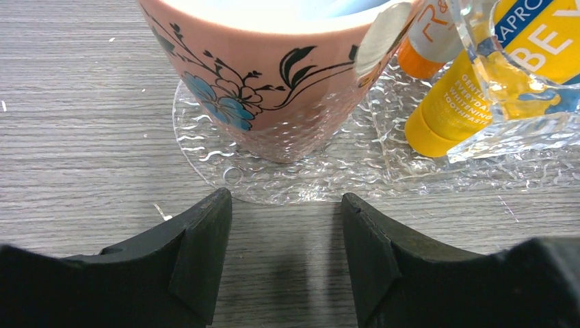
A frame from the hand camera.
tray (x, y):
(204,147)
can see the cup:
Yep
